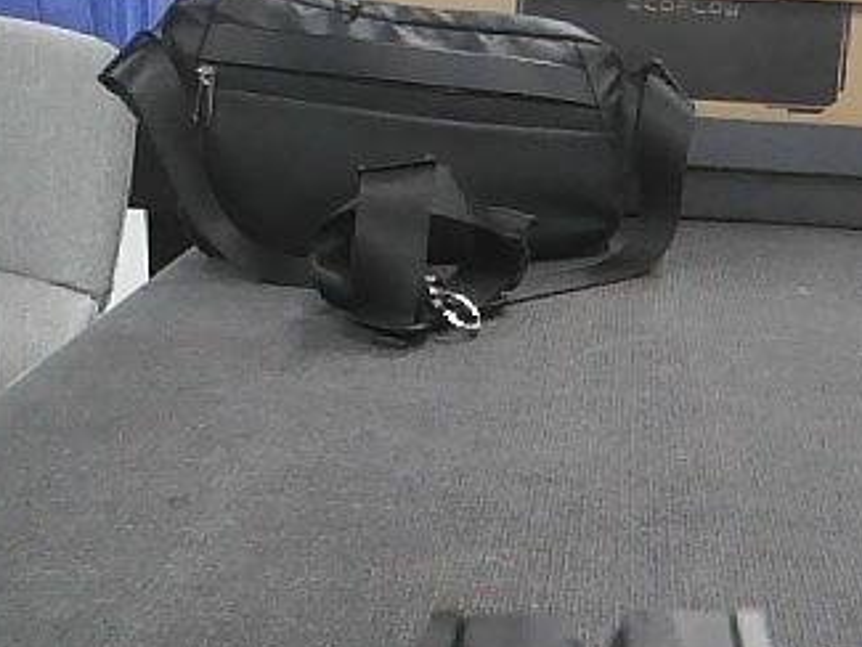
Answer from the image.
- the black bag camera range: 777 mm
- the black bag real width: 320 mm
